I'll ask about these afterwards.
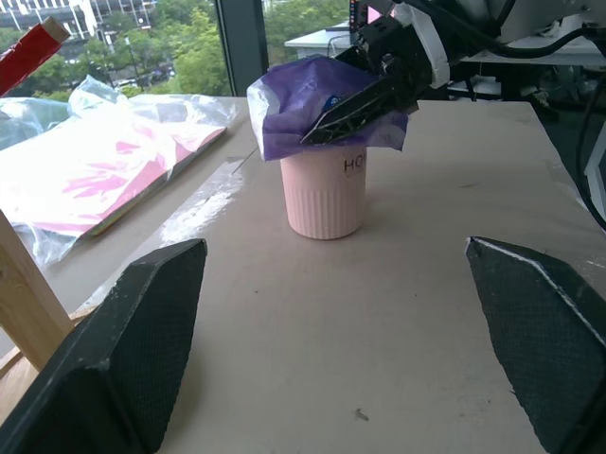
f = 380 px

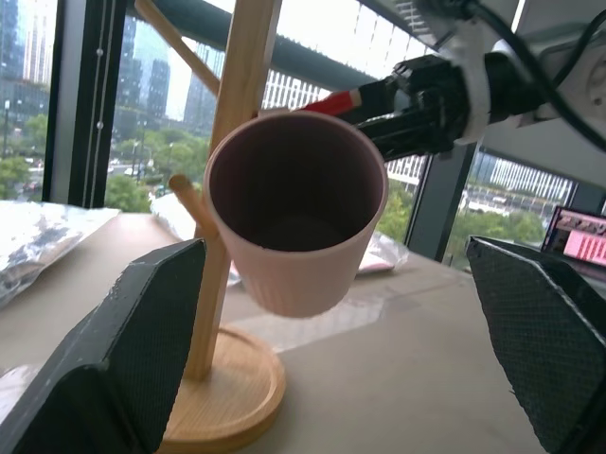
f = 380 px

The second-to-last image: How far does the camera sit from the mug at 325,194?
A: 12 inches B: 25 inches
A
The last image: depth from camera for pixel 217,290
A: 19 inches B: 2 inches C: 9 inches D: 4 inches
C
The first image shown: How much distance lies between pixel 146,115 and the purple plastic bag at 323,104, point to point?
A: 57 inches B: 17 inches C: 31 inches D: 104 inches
B
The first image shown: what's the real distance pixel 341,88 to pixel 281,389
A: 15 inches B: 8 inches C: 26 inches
B
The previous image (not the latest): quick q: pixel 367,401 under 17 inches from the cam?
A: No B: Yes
B
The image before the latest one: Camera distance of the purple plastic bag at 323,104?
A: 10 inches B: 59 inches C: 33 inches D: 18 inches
A
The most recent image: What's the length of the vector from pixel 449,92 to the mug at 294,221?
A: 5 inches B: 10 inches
A
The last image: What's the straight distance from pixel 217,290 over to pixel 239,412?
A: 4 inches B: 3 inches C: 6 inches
B
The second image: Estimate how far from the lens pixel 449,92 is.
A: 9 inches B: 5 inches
A
